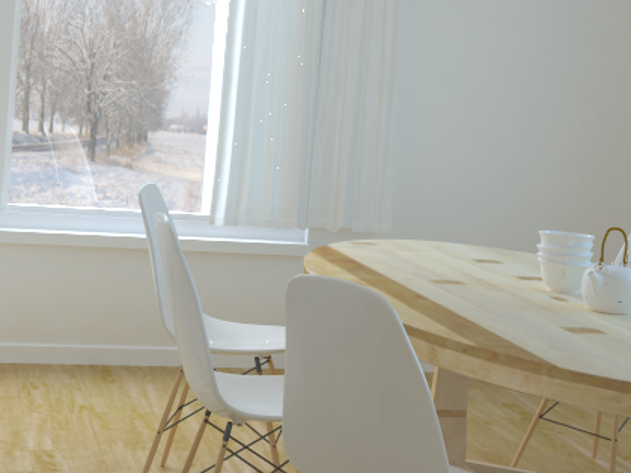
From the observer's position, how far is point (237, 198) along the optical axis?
5.55 meters

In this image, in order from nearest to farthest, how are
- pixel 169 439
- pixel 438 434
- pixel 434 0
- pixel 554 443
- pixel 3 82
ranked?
pixel 438 434, pixel 169 439, pixel 554 443, pixel 3 82, pixel 434 0

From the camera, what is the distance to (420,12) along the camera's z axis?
18.8 feet

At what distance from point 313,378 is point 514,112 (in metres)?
3.68

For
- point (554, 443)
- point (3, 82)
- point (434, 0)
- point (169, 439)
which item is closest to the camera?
point (169, 439)

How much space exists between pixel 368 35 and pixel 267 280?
1132mm

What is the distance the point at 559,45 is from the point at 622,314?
2833 millimetres

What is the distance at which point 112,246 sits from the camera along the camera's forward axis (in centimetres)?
548

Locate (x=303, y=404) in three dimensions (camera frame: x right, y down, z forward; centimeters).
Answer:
(-2, 31, 249)

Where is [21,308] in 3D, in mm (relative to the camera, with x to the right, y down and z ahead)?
(-1197, 289, 5468)

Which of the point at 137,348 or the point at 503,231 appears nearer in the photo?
the point at 137,348

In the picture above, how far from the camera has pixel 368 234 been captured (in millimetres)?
5807

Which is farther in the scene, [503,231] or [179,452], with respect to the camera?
[503,231]

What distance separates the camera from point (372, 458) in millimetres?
2378

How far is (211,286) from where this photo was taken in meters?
5.66

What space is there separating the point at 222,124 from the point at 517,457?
1.93 m

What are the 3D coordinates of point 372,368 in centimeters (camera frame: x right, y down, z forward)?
(10, 22, 231)

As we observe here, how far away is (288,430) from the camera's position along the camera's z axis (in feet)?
8.42

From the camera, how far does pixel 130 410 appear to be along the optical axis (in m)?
4.88

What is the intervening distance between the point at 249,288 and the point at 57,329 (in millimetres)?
814

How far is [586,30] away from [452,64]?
657 millimetres

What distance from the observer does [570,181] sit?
602 cm

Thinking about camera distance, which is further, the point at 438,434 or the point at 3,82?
the point at 3,82
